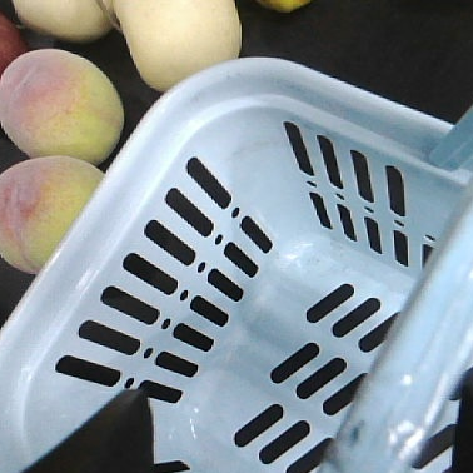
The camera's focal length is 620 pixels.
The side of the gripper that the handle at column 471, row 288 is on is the right.
